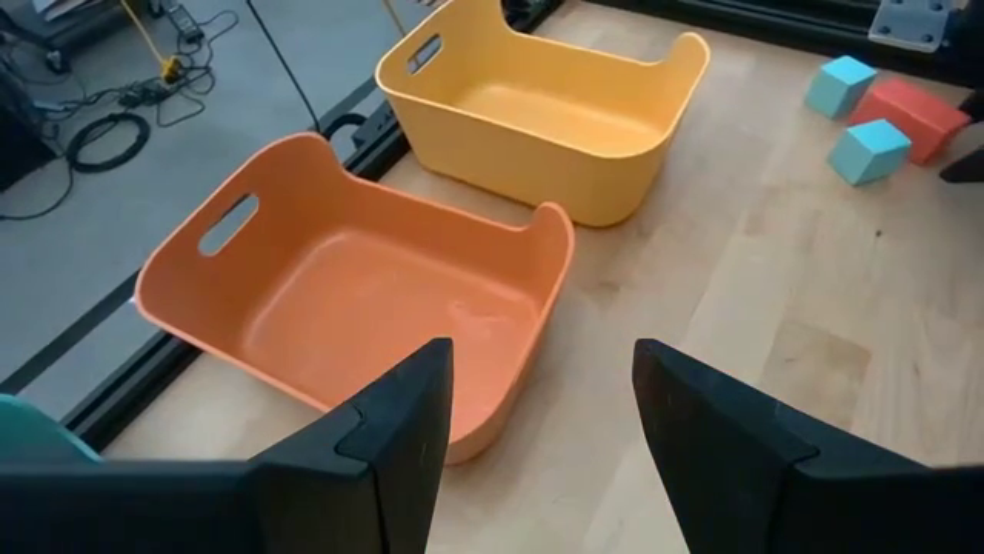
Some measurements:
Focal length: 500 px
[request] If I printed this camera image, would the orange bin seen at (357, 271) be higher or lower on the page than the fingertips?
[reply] In the camera image, the orange bin seen at (357, 271) appears higher than the fingertips.
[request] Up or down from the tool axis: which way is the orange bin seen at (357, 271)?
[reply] It's down in the gripper's frame.
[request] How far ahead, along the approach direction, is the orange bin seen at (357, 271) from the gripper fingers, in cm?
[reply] The orange bin seen at (357, 271) is 22.4cm ahead.
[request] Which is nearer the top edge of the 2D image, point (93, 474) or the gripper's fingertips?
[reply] The gripper's fingertips are nearer the top of the 2D image than point (93, 474).
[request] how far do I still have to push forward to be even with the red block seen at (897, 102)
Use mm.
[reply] Approx. 279mm.
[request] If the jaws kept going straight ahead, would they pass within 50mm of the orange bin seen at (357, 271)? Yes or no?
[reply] no
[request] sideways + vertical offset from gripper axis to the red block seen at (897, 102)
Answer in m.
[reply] It's 0.276m right and 0.056m up in the gripper's frame.
